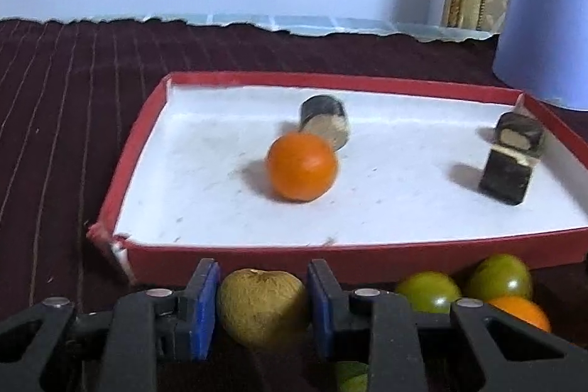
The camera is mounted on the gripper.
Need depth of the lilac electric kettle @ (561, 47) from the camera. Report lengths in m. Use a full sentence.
The lilac electric kettle @ (561, 47) appears at a camera distance of 0.438 m.
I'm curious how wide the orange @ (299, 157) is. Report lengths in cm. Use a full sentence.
Edge to edge, the orange @ (299, 157) spans 4.2 cm.
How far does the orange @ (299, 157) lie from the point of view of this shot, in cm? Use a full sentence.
In this image, the depth of the orange @ (299, 157) is roughly 26.9 cm.
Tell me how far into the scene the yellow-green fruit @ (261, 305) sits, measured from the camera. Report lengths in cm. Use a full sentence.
In camera coordinates, the yellow-green fruit @ (261, 305) has a depth of 12.8 cm.
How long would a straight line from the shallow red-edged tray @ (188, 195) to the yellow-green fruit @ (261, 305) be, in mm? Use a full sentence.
The direct distance between the shallow red-edged tray @ (188, 195) and the yellow-green fruit @ (261, 305) works out to 161 mm.
